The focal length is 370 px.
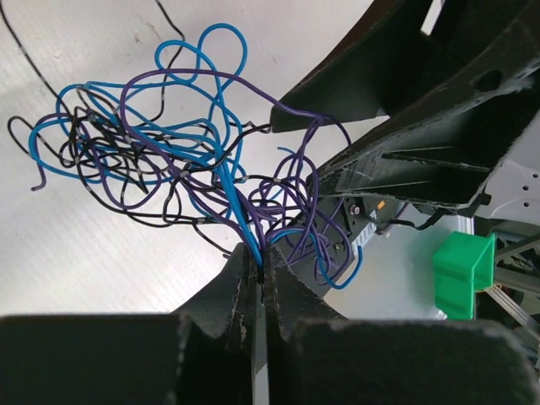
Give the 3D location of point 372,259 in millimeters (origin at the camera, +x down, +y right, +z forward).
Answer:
(88, 158, 565)

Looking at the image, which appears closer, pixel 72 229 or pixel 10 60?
pixel 10 60

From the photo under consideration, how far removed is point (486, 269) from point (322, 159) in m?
0.562

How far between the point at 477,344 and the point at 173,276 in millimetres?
315

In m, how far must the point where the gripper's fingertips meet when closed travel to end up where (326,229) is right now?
0.327

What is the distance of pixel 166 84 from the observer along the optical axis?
0.286 meters

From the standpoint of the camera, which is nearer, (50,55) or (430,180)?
(430,180)

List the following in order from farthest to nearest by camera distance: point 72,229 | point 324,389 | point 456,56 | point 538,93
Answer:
point 72,229 > point 456,56 > point 538,93 > point 324,389

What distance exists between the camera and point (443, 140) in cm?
15.6

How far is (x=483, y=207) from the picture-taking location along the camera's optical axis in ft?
1.399

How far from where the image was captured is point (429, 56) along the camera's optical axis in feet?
0.611

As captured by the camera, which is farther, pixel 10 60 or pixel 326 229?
pixel 326 229

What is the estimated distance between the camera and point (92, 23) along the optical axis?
24.3cm

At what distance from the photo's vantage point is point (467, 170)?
0.169 meters

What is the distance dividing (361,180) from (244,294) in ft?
0.293

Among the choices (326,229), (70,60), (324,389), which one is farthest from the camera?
(326,229)

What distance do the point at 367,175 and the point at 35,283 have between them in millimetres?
232

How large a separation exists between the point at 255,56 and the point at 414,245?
47.4cm

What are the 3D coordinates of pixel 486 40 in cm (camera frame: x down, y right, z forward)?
(-7.1, 9.4, 15.9)

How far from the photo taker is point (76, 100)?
0.245 meters

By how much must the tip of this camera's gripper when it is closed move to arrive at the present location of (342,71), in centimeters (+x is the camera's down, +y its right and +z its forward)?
(-8.4, 3.8, 2.9)

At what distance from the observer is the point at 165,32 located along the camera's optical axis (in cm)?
27.9

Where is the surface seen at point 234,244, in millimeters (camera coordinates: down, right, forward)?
(42, -36, 365)

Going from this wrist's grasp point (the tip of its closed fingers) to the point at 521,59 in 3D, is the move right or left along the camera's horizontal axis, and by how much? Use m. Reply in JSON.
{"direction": "right", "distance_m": 0.090}

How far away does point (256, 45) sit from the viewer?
1.117 feet

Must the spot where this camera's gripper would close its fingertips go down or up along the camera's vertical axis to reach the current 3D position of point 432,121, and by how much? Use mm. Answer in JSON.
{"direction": "up", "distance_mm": 51}

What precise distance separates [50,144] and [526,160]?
455mm
